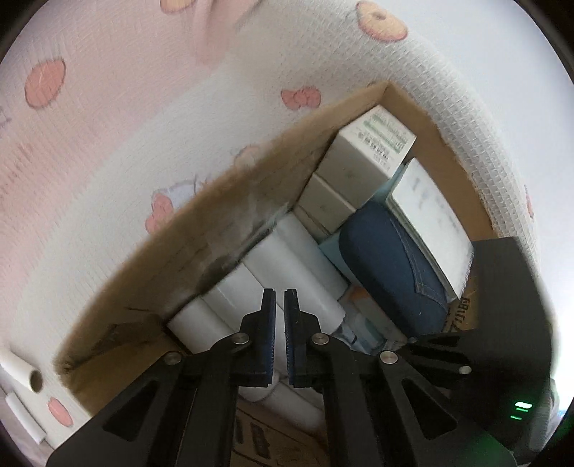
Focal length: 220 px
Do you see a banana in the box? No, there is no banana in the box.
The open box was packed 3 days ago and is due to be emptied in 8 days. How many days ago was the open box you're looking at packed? 3 days ago
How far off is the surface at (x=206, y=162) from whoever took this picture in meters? Close to 0.271 metres.
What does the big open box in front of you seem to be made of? Brown cardboard
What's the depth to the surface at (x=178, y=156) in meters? It's about 0.260 metres away.
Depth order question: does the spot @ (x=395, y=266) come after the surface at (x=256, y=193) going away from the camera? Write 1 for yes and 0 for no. 1
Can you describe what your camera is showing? An open brown box holding several white items and a dark blue item sits on a pale surface with a pink floral pattern, with black gripper parts reaching in from the edge.
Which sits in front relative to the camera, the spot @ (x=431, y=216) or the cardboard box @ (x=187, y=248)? The cardboard box, I think.
